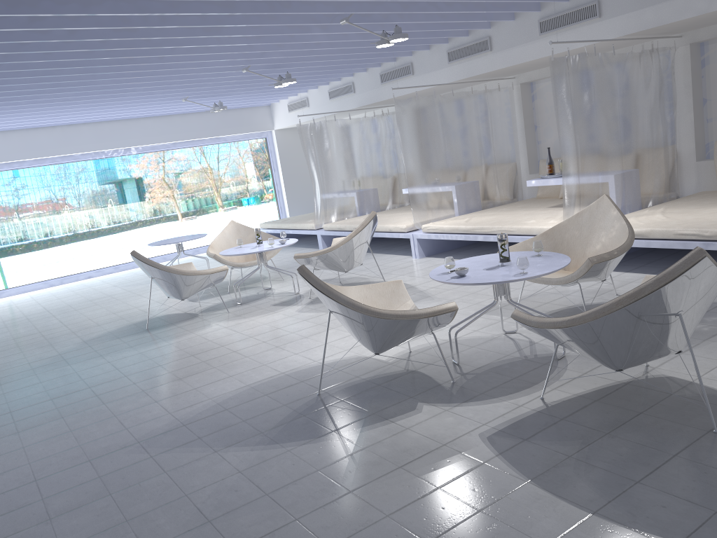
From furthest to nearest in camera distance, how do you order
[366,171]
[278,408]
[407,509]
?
[366,171]
[278,408]
[407,509]

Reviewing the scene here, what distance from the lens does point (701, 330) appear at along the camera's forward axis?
3.62 metres

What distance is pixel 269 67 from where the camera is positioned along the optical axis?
7.39 meters

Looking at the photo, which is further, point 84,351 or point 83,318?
point 83,318

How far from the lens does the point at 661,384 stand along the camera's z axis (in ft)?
9.85

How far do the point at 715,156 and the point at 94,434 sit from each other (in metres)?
6.09

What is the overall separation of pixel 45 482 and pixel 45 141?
796 centimetres

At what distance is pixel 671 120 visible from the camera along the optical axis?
629 centimetres

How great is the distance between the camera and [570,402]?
2.97 meters

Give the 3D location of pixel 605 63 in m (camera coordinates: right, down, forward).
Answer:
(2.22, -1.85, 5.60)

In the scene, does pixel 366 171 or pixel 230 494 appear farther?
pixel 366 171

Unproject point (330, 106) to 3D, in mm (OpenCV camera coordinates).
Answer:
(-444, -2602, 9968)

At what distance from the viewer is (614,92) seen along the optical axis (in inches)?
222

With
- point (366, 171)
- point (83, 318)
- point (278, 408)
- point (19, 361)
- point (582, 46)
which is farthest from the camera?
point (366, 171)

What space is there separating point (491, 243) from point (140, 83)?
15.1 ft

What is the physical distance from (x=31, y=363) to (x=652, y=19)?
6174 mm

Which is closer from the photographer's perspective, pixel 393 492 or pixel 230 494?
pixel 393 492

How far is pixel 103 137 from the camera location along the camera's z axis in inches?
395

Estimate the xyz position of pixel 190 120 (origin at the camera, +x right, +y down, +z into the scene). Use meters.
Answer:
(-2.93, -2.59, 10.81)

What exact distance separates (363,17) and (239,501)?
448 cm

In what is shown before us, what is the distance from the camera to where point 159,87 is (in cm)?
772

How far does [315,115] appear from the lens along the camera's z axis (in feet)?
34.2

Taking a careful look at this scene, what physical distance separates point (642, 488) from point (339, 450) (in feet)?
4.18
